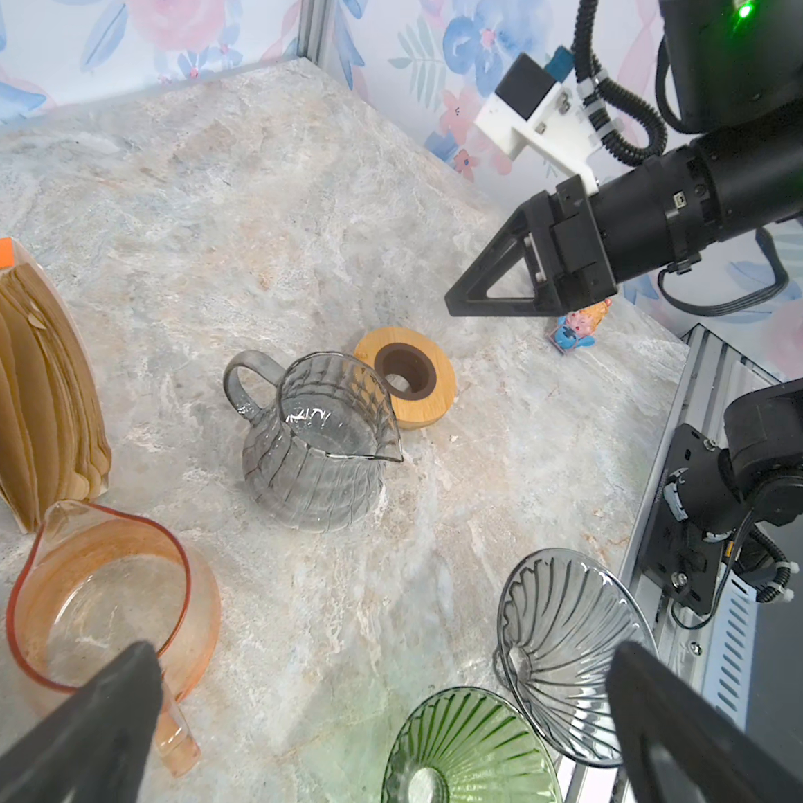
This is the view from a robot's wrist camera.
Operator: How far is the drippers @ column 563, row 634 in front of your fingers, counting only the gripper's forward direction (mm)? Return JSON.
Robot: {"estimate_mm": 167}
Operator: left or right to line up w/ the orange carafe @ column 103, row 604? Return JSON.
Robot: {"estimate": "left"}
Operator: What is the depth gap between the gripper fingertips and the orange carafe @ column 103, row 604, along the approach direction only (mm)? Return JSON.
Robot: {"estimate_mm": 147}
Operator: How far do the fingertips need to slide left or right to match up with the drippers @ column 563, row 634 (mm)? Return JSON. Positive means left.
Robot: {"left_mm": -130}
